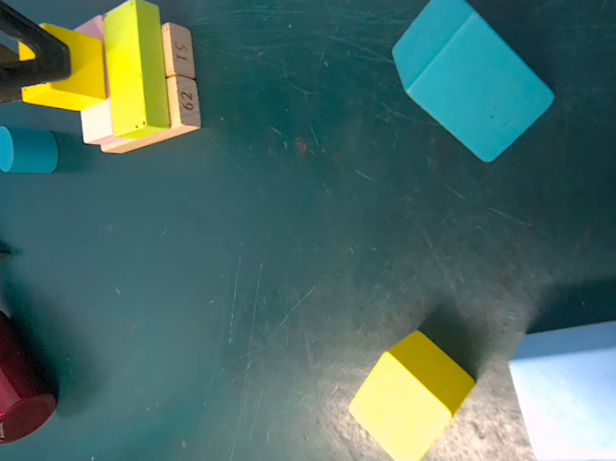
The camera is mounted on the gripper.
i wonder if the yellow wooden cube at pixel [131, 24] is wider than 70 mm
no
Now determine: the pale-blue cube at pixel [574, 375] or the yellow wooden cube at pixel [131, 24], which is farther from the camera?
the yellow wooden cube
